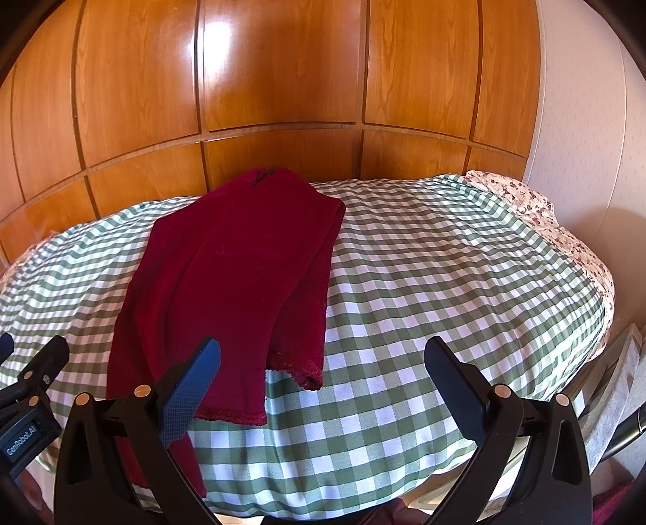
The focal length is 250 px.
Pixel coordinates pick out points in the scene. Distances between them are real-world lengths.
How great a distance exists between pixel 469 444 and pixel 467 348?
0.106 meters

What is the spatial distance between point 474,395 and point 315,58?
2.069ft

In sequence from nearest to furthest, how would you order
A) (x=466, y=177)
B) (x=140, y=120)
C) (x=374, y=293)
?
(x=374, y=293), (x=140, y=120), (x=466, y=177)

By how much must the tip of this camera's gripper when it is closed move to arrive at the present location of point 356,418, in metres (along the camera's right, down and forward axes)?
(0.026, 0.081, 0.049)

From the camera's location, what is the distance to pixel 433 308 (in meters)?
0.271

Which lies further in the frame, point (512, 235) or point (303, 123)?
point (303, 123)

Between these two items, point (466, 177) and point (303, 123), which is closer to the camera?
point (303, 123)

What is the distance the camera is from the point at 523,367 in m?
0.205

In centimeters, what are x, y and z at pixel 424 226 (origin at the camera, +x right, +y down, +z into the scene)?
(18.5, -8.3, 43.1)

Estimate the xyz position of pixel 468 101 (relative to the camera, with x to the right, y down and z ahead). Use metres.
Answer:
(0.442, -0.517, 0.539)

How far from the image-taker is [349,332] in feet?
0.811

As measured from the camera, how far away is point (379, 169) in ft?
2.105

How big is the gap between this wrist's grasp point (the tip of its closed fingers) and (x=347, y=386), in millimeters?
97

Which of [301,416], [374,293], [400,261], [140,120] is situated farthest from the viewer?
[140,120]

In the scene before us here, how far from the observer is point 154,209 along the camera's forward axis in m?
0.469

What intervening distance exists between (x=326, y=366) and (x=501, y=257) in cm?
37.3

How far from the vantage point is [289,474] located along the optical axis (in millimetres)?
139

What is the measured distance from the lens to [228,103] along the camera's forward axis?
1.469 ft

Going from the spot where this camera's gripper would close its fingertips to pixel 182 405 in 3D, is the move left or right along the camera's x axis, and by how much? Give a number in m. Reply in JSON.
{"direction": "left", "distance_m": 0.049}

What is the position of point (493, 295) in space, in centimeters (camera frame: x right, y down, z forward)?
(23.9, 3.3, 29.6)

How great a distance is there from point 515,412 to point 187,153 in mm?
678

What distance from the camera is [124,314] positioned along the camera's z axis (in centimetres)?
18.9

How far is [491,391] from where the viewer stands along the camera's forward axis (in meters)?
0.063

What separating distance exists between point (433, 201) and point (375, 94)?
11.93 inches

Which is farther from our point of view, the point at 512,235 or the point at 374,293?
the point at 512,235

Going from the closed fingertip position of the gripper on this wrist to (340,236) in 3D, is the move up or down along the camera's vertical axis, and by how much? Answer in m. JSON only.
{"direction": "up", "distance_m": 0.091}

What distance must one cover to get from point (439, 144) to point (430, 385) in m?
0.687
